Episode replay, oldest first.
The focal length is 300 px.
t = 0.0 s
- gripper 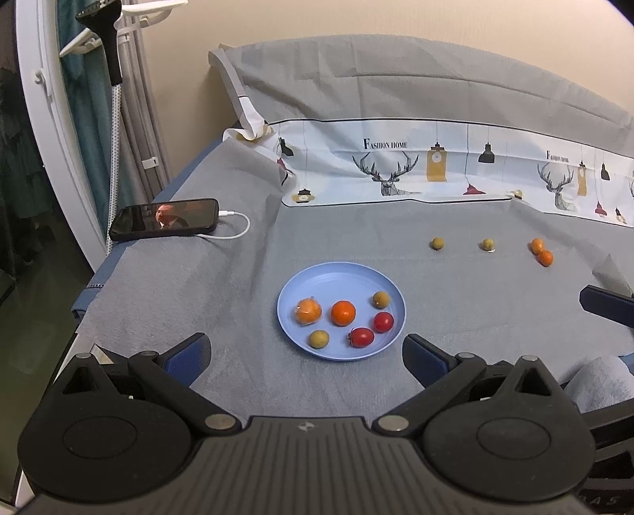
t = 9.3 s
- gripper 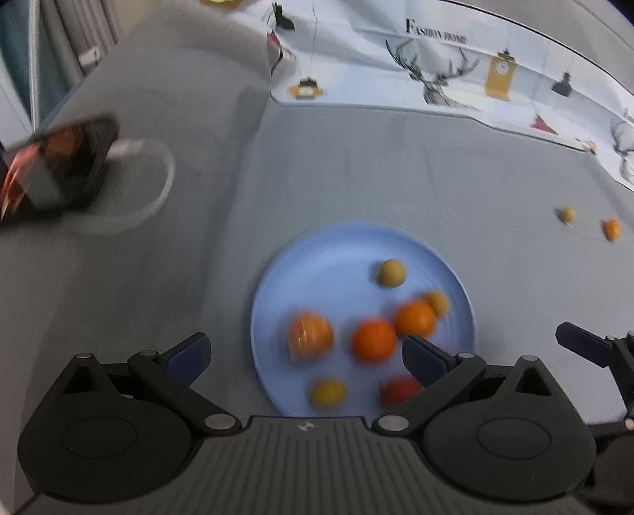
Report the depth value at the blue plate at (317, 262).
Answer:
269 mm
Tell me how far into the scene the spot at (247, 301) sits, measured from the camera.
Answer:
253 mm
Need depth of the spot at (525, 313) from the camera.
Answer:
262 mm
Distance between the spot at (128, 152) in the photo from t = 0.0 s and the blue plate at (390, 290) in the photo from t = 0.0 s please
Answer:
858 mm
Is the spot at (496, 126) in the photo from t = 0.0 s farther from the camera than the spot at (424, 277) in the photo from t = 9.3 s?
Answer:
yes
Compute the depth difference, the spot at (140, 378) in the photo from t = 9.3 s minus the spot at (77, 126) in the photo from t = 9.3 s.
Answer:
-61 mm
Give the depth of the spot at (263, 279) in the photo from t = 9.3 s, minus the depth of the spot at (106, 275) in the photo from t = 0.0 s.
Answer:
-55 mm
